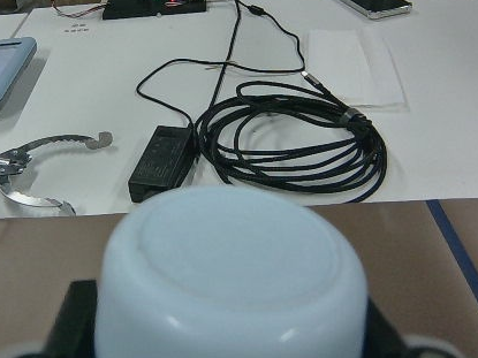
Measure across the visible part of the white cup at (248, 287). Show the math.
Actual size ≈ 5.8 cm
Edge pixels: (99, 287), (365, 287)
Apparent size = 365 - 99 = 266 px
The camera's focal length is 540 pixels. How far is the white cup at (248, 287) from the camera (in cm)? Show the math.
Distance = focal length × actual size / apparent size = 540 × 5.8 / 266 = 11.8 cm
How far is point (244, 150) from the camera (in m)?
0.597
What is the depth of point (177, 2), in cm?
100.2
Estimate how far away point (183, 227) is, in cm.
12.5
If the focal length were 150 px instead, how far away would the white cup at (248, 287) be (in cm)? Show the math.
Distance = focal length × actual size / apparent size = 150 × 5.8 / 266 = 3.3 cm
